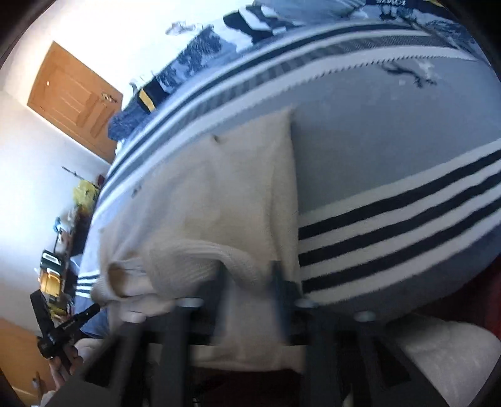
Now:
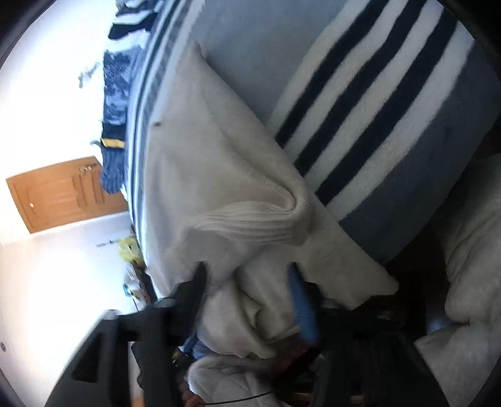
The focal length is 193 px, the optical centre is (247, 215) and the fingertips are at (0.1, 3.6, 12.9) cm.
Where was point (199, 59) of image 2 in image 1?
[288, 124]
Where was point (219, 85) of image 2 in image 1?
[289, 159]
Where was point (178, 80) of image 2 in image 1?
[260, 124]
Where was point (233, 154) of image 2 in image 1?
[267, 224]
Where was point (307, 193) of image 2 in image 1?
[293, 278]
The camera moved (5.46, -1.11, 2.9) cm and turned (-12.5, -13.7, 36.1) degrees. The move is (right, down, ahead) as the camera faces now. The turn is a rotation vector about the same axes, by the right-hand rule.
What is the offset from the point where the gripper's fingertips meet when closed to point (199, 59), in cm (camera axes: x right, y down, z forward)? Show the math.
Same point in image 1: (288, 124)
Lens distortion: too large to triangulate
Depth by eye ~ 15.3 cm
Right of the camera ~ -5.2 cm
Down from the camera ~ -17.1 cm
From the fingertips = (right, down, depth) - fingertips = (-5.2, -17.1, 15.3) - (0.1, 3.6, 12.9) = (-5.3, -20.7, 2.4) cm
If I closed now, would that point be between the fingertips? no
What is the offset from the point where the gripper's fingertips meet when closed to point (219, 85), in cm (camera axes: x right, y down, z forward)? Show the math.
Same point in image 1: (289, 159)
Lens distortion: large, but it mostly cancels out here
Corrected for the turn = (289, 159) rotated by (12.5, 13.7, -36.1) degrees = (281, 74)
Parallax in x = 281 - 219 = 62 px
Pixels from centre = 281 - 247 = 34 px
Depth = (focal length * move right - pixels from centre * move ahead) / parallax = (193 * 5.46 - 34 * 2.9) / 62 = (1053.78 - 98.6) / 62 = 955.18 / 62 = 15.4 cm
Right of the camera ~ -2.7 cm
Down from the camera ~ -12.7 cm
From the fingertips = (right, down, depth) - fingertips = (-2.7, -12.7, 15.4) - (0.1, 3.6, 12.9) = (-2.8, -16.3, 2.5) cm
If I closed now, would that point be between the fingertips? no
